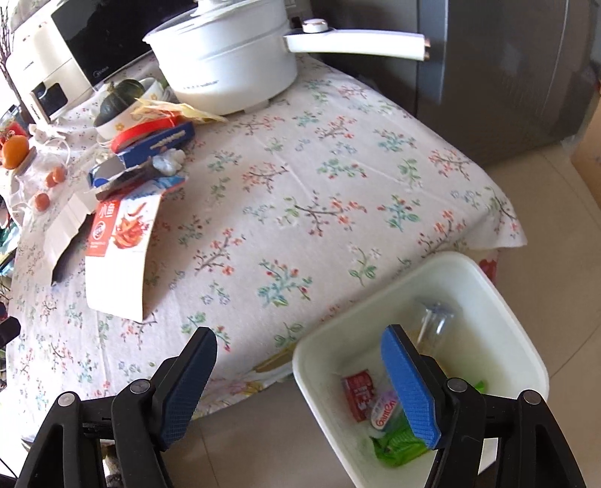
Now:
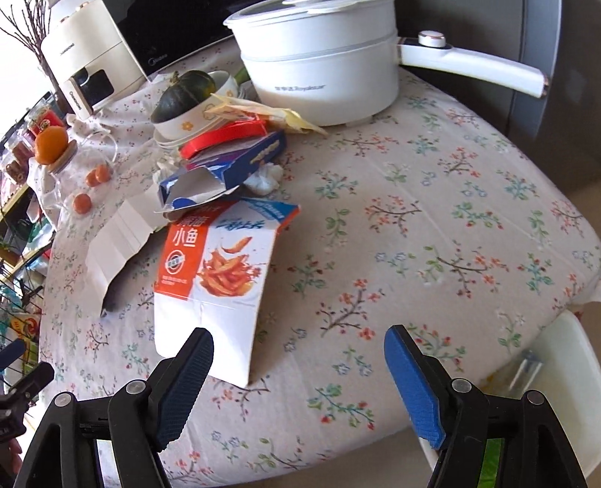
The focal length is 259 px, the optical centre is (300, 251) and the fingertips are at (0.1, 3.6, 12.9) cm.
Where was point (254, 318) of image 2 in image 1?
[143, 262]
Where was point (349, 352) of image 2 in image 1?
[213, 285]
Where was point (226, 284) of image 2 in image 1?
[128, 239]
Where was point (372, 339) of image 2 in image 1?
[231, 275]
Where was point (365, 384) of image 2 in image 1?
[223, 311]
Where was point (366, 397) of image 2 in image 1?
[224, 322]
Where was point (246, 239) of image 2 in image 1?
[143, 204]
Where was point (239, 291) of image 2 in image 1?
[135, 242]
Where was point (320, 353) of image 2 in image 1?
[193, 288]
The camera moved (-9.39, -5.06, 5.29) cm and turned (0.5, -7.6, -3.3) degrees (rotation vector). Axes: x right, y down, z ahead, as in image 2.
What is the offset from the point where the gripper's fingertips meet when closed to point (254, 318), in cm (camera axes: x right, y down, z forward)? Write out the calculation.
In image 1: (143, 262)
Lens distortion: too large to triangulate
Depth by eye ~ 20.1 cm
Right of the camera ~ -3.7 cm
Down from the camera ~ 5.4 cm
From the fingertips = (right, down, depth) - fingertips = (-3.7, 5.4, 20.1) - (0.1, 3.6, 12.9) = (-3.8, 1.8, 7.2) cm
Is that point where the fingertips would close? no
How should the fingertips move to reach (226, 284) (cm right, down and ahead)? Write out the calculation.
In image 1: (128, 239)
Lens distortion: too large to triangulate
Depth by eye ~ 21.3 cm
Right of the camera = (x - centre x) * depth / focal length = (226 - 300) * 21.3 / 259 = -6.1 cm
Down from the camera = (y - centre y) * depth / focal length = (284 - 251) * 21.3 / 259 = 2.7 cm
From the fingertips = (right, down, depth) - fingertips = (-6.1, 2.7, 21.3) - (0.1, 3.6, 12.9) = (-6.2, -0.9, 8.4) cm
Is that point where the fingertips would close? no
